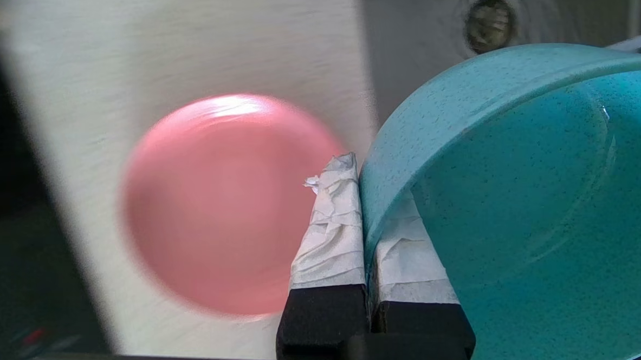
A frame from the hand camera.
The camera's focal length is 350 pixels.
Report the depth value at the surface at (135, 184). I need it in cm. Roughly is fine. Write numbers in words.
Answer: Twenty-nine centimetres
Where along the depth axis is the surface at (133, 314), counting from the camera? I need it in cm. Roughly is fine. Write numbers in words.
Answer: Thirty-three centimetres
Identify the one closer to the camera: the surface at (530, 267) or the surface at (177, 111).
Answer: The surface at (530, 267)
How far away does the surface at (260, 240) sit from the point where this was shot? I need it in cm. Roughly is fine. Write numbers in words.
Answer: Thirty-three centimetres
